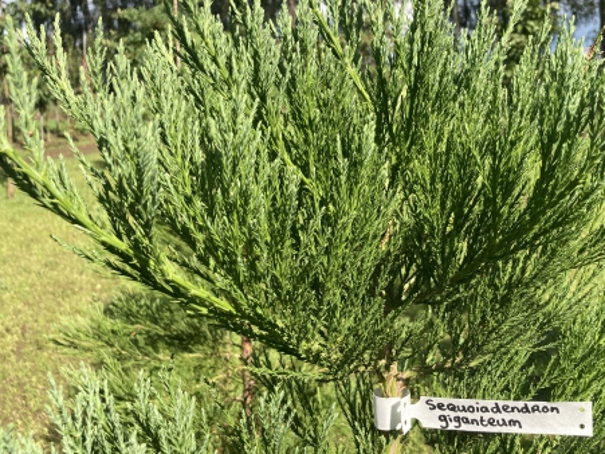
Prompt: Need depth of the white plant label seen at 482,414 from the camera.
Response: 49.7 centimetres from the camera.

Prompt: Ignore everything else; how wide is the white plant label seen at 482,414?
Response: Best guess: 1.8 centimetres.

